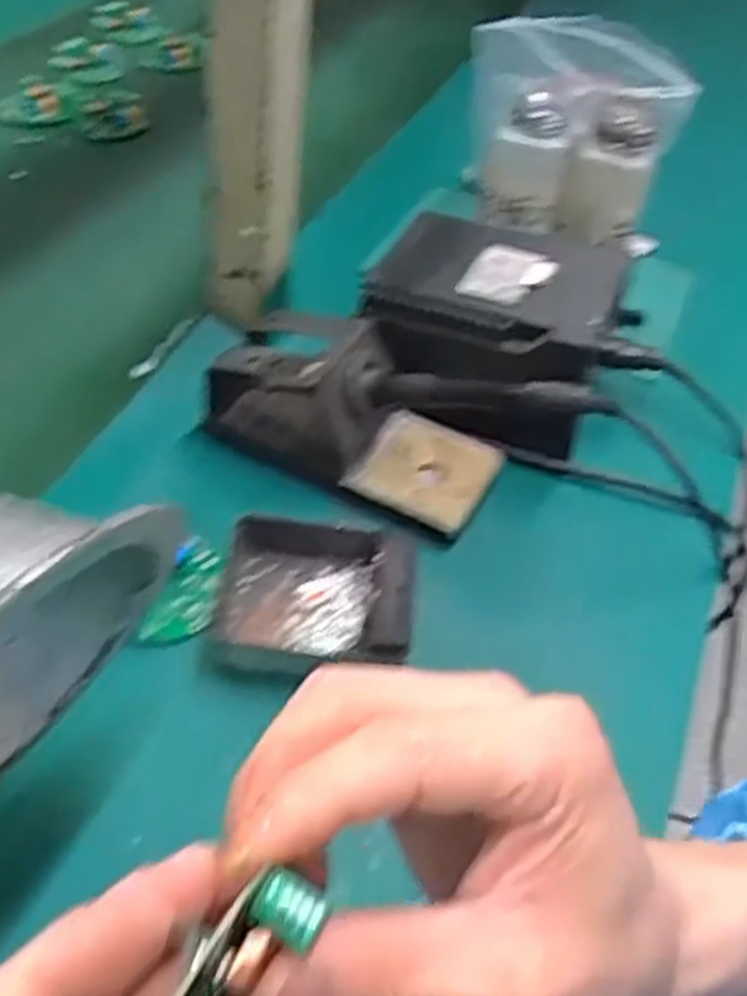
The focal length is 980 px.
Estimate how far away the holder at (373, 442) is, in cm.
55.0
